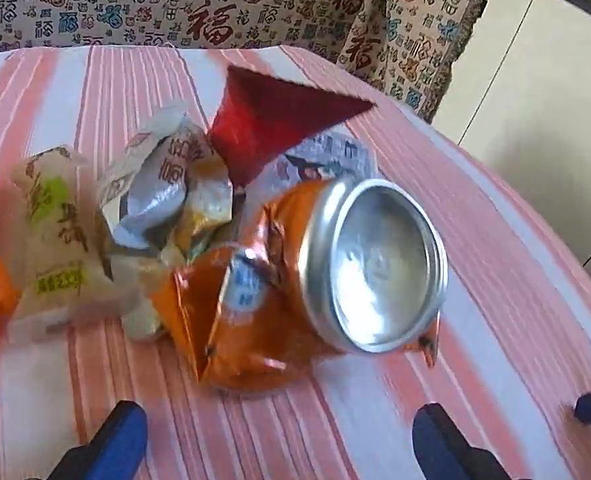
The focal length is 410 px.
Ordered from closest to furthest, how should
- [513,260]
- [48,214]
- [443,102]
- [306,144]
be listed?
[48,214] → [306,144] → [513,260] → [443,102]

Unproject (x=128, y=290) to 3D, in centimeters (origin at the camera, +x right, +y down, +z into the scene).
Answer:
(-5.7, 1.6, 13.0)

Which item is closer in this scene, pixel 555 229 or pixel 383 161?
pixel 383 161

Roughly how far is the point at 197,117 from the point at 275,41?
852mm

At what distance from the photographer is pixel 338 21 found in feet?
3.33

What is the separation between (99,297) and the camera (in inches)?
4.88

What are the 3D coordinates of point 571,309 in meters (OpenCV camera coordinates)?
(0.189, 0.041, 0.229)

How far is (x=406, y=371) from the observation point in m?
0.16

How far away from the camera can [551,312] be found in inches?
8.63

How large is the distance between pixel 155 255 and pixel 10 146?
14.1cm

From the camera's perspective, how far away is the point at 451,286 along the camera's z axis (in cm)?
20.9

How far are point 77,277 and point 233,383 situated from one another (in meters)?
0.06

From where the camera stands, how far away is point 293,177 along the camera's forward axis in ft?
0.58

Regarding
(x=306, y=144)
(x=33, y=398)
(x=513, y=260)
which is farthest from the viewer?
(x=513, y=260)

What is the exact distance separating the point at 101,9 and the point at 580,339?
0.98 meters

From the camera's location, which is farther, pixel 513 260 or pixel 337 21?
pixel 337 21

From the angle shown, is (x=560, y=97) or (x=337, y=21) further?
(x=337, y=21)

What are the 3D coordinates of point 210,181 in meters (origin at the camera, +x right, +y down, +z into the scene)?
(-0.032, -0.022, 0.150)

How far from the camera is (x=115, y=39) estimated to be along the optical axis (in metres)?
0.79

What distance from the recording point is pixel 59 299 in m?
0.12

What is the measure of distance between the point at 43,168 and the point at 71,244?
4.7 cm

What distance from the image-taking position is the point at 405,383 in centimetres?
15.4

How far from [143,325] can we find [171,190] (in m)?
0.05
